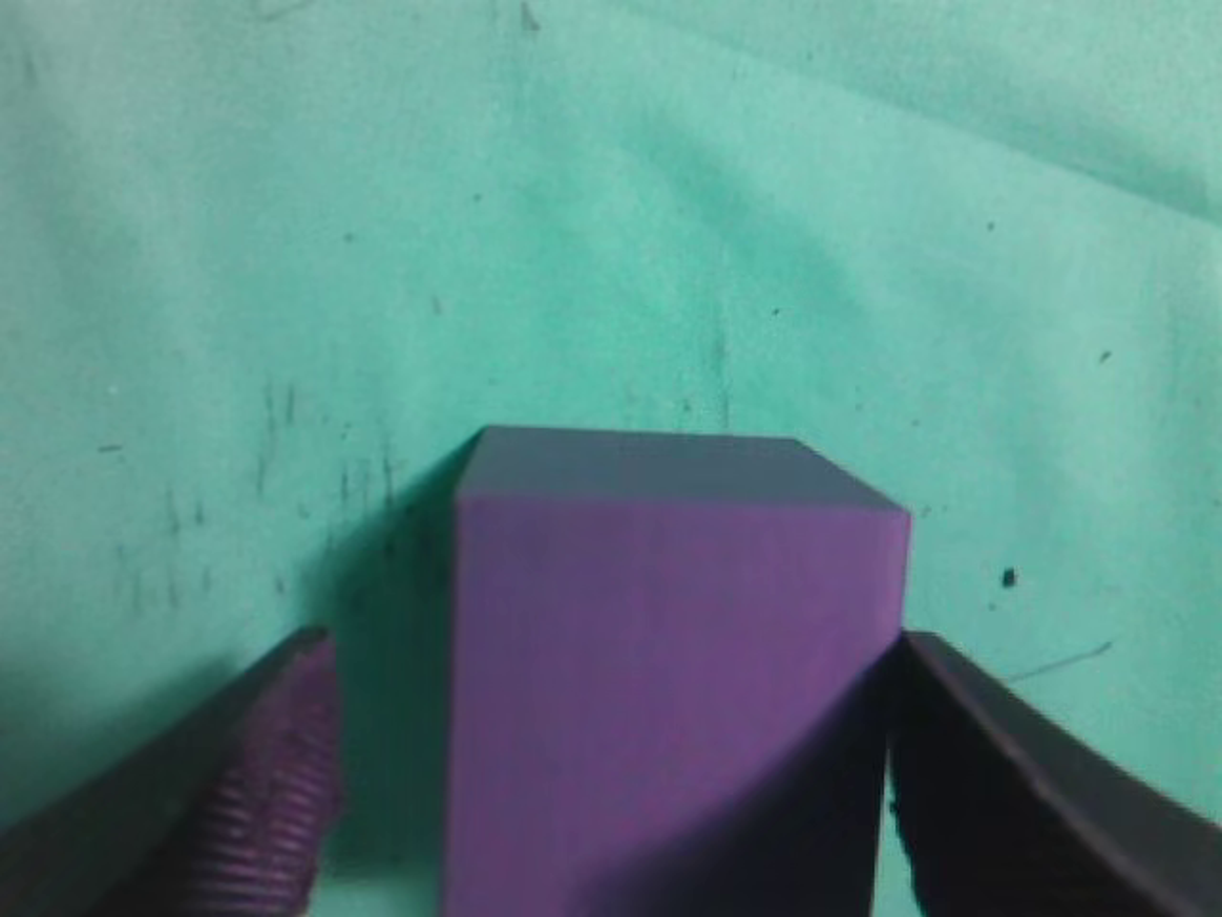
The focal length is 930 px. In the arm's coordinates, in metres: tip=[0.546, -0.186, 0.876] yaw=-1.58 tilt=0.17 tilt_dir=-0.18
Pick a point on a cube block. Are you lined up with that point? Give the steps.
Cube block: pixel (673, 669)
Going straight down, the gripper lands at: (606, 620)
Gap right in the picture ≈ 0.008 m
Gap up in the picture ≈ -0.004 m
Picture right, in the arm's axes = (cos(yaw), sin(yaw)) = (cos(-1.58), sin(-1.58)) = (-0.009, -1.000)
Picture up, in the arm's axes = (-sin(yaw), cos(yaw)) = (1.000, -0.009)
Move = gap right × picture right + gap up × picture up = 0.008 × (-0.009, -1.000) + (-0.004) × (1.000, -0.009) = (-0.004, -0.008) m
Goal = tip + move = (0.546, -0.186) + (-0.004, -0.008) = (0.542, -0.194) m
Length of the move = √((-0.004)² + (-0.008)²) = 0.009 m
Lined up (within 0.02 m)? 0.009 < 0.02, so yes
